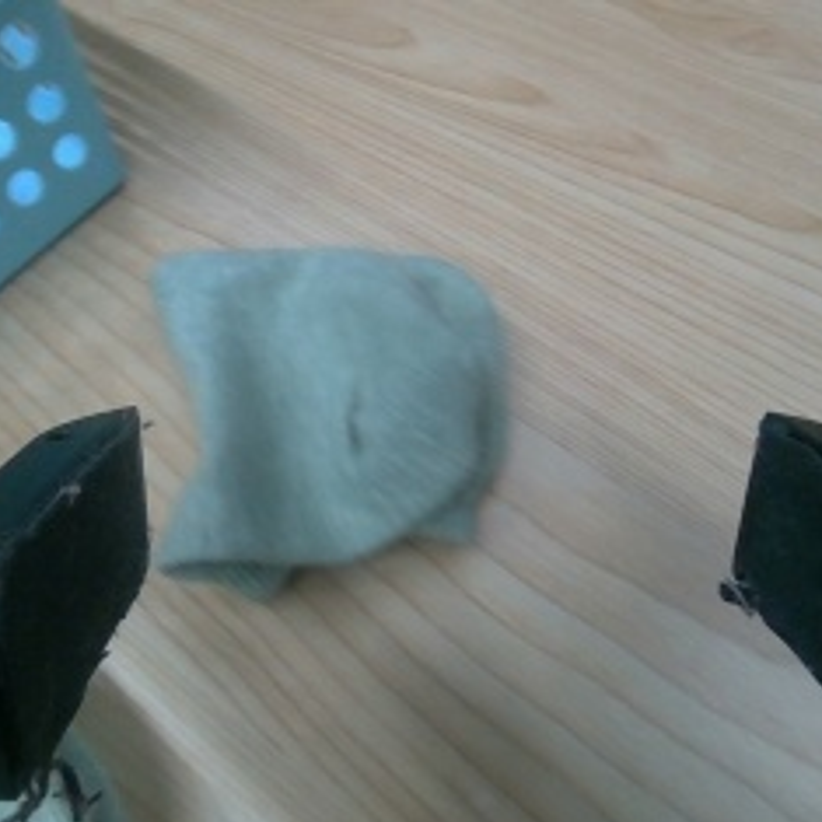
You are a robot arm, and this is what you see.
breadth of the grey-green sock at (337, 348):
7.0 cm
